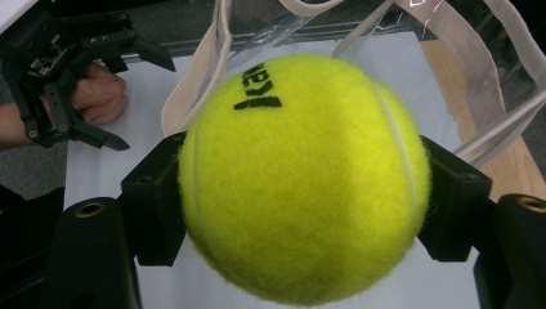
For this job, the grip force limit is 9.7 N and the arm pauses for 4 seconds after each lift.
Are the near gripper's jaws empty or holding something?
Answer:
They are holding a tennis ball.
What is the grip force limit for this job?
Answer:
The grip force limit is 9.7 N.
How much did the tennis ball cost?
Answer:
Can't tell from the photo.
How far apart, point to point, are the tennis ball @ (303, 180) and the point at (175, 233), in m?
Answer:
~0.044 metres
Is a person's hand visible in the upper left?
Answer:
Yes, it is.
Can you estimate how far the point at (48, 97) is from the point at (301, 46), in m?
Answer:
My estimate is 0.317 metres.
